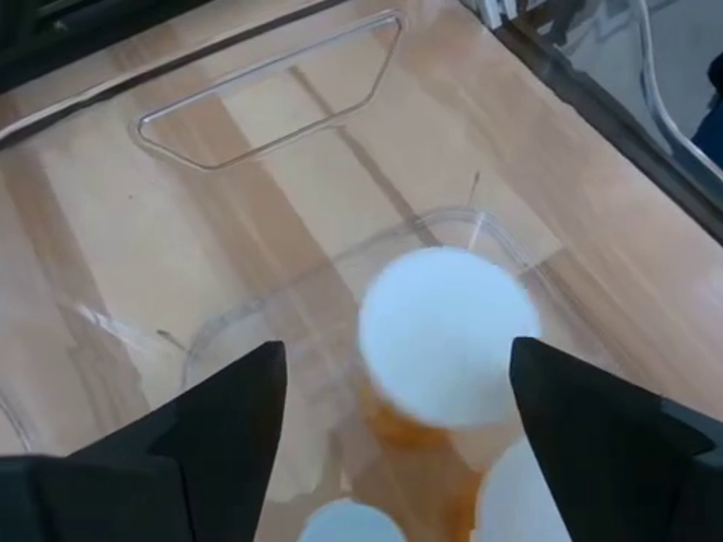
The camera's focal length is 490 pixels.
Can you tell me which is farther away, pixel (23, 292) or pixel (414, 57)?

pixel (414, 57)

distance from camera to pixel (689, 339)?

0.182 meters

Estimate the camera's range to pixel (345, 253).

0.203 meters

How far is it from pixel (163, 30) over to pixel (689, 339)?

0.293 meters

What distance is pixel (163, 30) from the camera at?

0.267 meters

